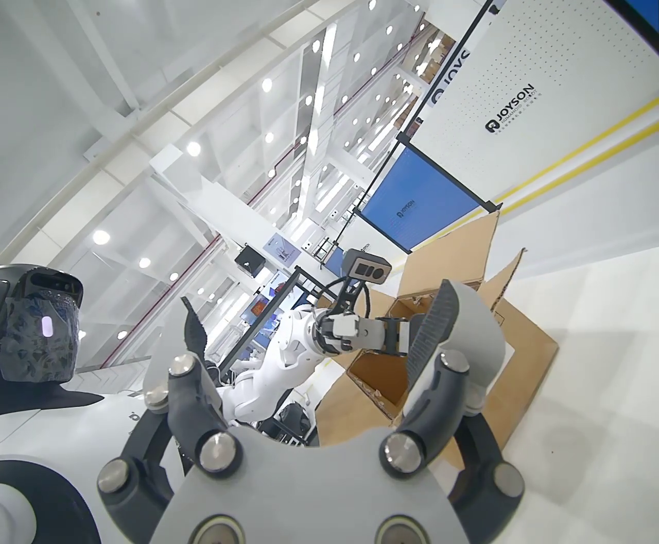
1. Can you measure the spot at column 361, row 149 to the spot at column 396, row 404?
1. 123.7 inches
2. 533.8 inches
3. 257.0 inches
3. 257.0 inches
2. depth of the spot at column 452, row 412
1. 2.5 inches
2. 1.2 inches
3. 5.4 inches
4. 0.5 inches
1. 2.5 inches
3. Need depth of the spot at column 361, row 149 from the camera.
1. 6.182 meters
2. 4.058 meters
1. 6.182 meters
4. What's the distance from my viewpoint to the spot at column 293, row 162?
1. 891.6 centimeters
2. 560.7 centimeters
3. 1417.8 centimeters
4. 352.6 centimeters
2. 560.7 centimeters
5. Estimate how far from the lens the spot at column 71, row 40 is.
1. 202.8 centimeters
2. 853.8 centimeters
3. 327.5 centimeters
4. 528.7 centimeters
1. 202.8 centimeters
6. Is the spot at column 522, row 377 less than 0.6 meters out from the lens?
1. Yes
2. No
1. Yes
